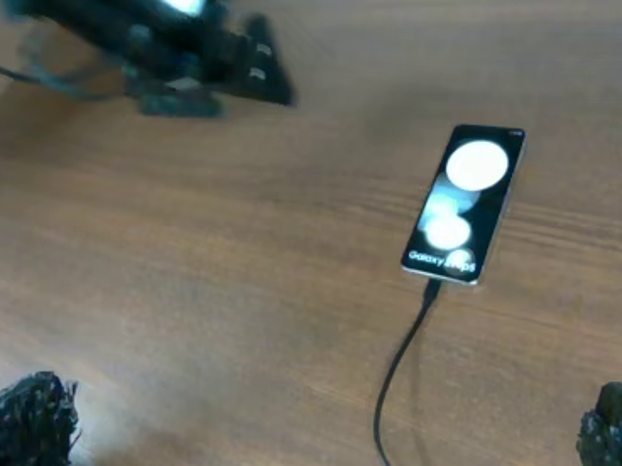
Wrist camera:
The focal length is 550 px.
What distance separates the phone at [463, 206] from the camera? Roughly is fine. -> about 0.50m
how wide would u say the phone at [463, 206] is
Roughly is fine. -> about 0.07m
